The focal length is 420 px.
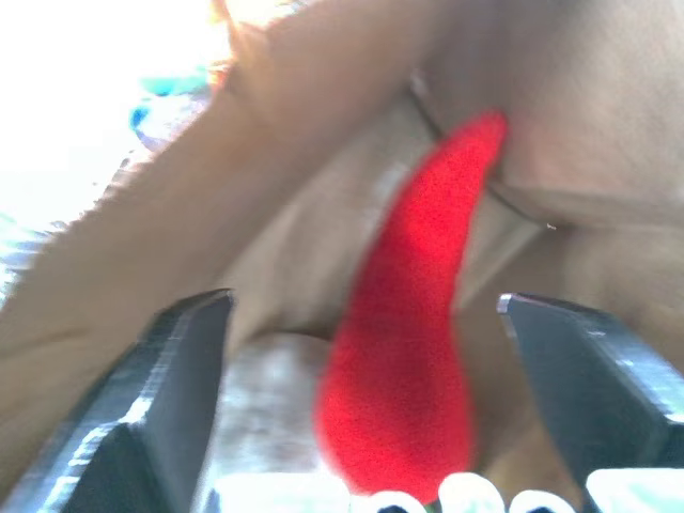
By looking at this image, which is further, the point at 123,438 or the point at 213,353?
the point at 213,353

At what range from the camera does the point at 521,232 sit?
0.631 feet

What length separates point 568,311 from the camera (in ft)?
0.273

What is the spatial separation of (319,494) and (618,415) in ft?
0.160

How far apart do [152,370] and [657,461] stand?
0.077m

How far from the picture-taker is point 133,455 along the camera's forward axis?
59mm

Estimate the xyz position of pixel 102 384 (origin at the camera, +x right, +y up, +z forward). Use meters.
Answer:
(-0.036, -0.020, 0.065)

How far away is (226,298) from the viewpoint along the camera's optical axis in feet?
0.321

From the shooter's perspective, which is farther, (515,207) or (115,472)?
(515,207)

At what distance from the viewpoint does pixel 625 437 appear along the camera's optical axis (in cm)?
6.5

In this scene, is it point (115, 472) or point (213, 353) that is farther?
point (213, 353)

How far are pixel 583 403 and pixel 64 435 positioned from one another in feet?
0.275

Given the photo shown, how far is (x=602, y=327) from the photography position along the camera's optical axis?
0.075 meters

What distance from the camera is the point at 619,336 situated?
0.073 metres

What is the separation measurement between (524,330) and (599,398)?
0.096 ft

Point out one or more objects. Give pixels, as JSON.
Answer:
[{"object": "red plush toy", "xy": [412, 322]}]

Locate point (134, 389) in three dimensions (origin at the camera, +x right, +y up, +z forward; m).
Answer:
(-0.030, -0.020, 0.063)

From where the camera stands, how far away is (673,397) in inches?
2.37
